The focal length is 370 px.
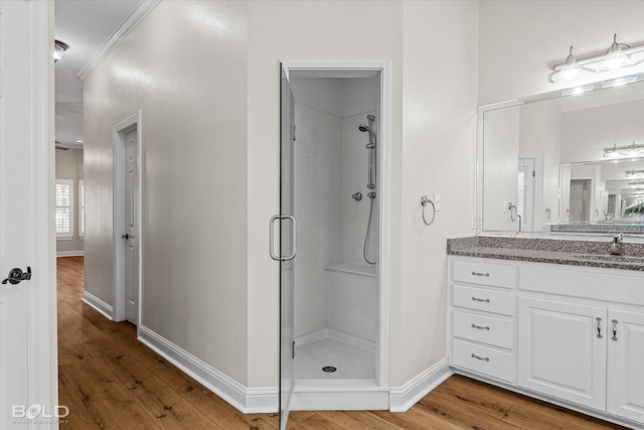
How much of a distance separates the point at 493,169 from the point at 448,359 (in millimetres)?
1529

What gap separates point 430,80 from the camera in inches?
100

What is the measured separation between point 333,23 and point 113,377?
2.92 m

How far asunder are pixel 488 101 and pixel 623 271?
62.7 inches

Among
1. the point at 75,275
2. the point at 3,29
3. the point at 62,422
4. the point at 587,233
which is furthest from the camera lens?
the point at 75,275

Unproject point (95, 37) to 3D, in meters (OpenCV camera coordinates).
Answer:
(-2.43, -1.89, 4.01)

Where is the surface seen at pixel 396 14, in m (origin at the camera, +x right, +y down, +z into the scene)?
(0.46, -1.22, 2.29)

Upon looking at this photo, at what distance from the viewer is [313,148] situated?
347 centimetres

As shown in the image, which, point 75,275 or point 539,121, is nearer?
point 539,121

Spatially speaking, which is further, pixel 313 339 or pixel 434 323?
pixel 313 339

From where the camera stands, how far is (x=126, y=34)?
3.82 m

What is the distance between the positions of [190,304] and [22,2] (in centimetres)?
206

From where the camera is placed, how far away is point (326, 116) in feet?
11.8

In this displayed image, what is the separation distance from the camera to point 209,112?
2.64 meters

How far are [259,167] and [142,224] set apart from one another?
1841 mm

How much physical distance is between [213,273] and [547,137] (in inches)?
105

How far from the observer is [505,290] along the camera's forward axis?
100 inches

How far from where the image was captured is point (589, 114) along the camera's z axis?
2.67 meters

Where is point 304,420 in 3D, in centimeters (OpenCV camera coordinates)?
(-10, 121, 221)

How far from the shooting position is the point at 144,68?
11.5 ft

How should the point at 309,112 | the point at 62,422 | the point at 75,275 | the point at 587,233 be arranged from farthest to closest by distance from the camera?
the point at 75,275, the point at 309,112, the point at 587,233, the point at 62,422

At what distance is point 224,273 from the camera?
8.23 ft

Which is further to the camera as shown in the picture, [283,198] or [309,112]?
[309,112]
